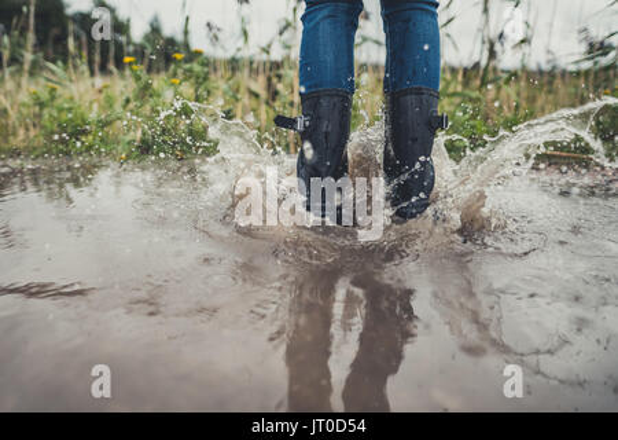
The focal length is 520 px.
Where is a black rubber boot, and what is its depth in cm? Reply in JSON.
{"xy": [411, 149], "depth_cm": 125.6}
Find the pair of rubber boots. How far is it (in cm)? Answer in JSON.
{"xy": [397, 149], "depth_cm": 128.1}
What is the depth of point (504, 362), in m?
0.785
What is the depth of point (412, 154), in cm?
125.8
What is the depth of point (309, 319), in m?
0.874
